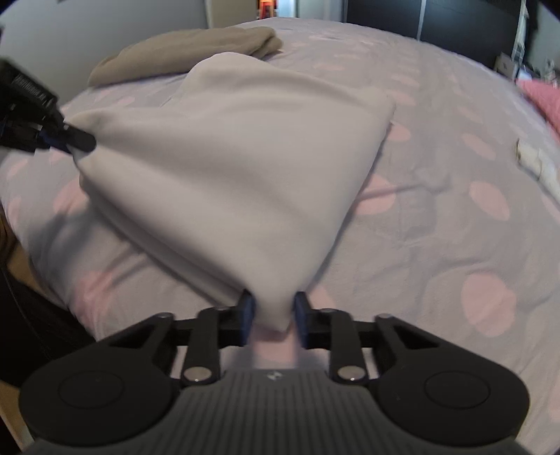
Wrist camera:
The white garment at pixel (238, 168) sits 174 mm from the camera.
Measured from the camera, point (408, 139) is 316 mm away.
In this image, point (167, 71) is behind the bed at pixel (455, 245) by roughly 266 mm.
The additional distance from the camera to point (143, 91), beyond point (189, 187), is 281 mm.
